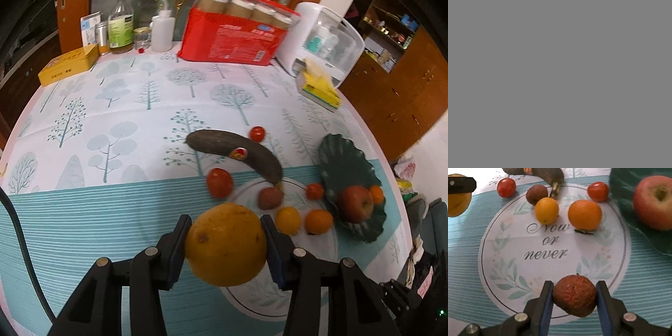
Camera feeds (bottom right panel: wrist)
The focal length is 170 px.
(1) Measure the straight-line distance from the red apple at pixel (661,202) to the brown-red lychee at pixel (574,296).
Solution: 12.6 cm.
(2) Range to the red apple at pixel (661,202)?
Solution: 14.9 cm.
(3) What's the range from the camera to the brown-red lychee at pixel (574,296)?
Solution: 10.0 cm.
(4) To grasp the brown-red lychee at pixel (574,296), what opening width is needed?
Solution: 3.0 cm.
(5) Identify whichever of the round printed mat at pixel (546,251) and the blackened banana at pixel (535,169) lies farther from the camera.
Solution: The blackened banana.
